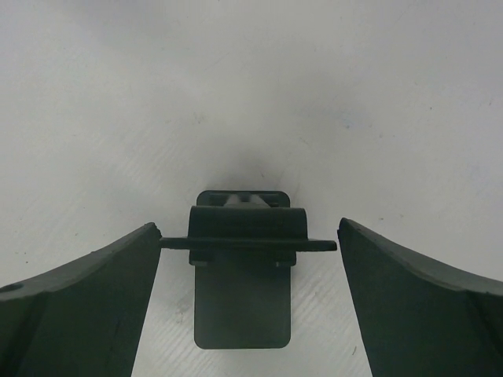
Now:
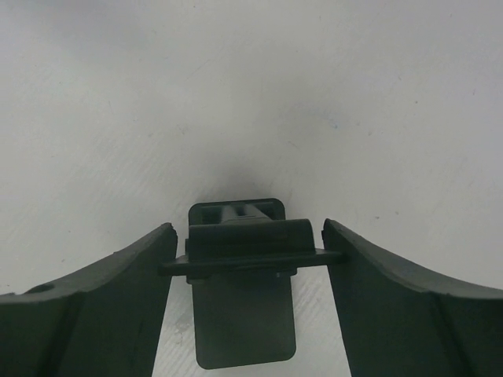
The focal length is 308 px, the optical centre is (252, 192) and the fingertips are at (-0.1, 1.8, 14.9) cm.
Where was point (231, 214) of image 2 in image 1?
[235, 200]
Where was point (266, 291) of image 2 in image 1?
[266, 280]
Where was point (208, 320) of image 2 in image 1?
[208, 303]
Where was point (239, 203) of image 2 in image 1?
[246, 192]
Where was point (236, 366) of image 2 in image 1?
[232, 349]
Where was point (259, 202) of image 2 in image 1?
[265, 193]
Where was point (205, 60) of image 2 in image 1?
[225, 52]
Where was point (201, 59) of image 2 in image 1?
[221, 51]
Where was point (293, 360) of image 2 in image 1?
[287, 348]
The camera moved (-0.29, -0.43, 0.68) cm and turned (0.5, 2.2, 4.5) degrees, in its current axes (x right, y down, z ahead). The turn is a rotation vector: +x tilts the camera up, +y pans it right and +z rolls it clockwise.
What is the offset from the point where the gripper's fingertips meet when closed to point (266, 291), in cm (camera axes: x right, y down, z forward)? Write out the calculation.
Match in image 1: (266, 280)
Lens distortion: small
With the camera's turn undone = (266, 280) rotated by (-0.5, -2.2, -4.5) degrees = (261, 282)
Disparity in y = 282 - 291 = -9 px, too small to triangulate
Depth by eye ≈ 21.3 cm
Right of the camera = (x - centre x) × depth / focal length = (266 - 252) × 21.3 / 308 = 1.0 cm
Down from the camera = (y - centre y) × depth / focal length = (291 - 192) × 21.3 / 308 = 6.8 cm
From the fingertips = (right, down, depth) - fingertips = (1.0, 6.8, 21.3) - (-0.1, 1.8, 14.9) = (1.1, 5.0, 6.4) cm
Between the fingers? no
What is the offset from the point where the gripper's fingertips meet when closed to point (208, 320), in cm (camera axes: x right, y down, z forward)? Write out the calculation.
Match in image 1: (208, 303)
Lens distortion: small
With the camera's turn undone = (208, 303) rotated by (-0.5, -2.2, -4.5) degrees = (205, 310)
Disparity in y = 310 - 320 = -10 px
Pixels from centre = 310 - 192 = 118 px
Depth = (focal length × move down - pixels from centre × move ahead) / disparity = (308 × (-0.43) - 118 × 0.68) / (-10) = (-132.44 - 80.24) / (-10) = -212.68 / (-10) = 21.3 cm
Right of the camera = (x - centre x) × depth / focal length = (208 - 252) × 21.3 / 308 = -3.0 cm
Down from the camera = (y - centre y) × depth / focal length = (320 - 192) × 21.3 / 308 = 8.9 cm
From the fingertips = (right, down, depth) - fingertips = (-3.0, 8.9, 21.3) - (-0.1, 1.8, 14.9) = (-2.9, 7.1, 6.4) cm
Between the fingers? no
